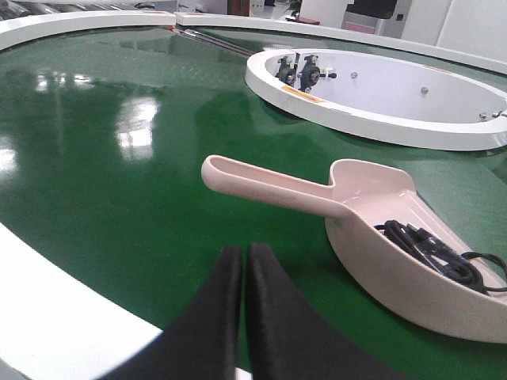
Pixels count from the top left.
Say the depth of the handle located at <227, 176>. Use a full sentence.

The distance from the camera to the handle located at <227, 176> comes out to 10.9 in.

Longest visible extent of the handle located at <227, 176>? Use a full sentence.

At its longest, the handle located at <227, 176> measures roughly 4.8 in.

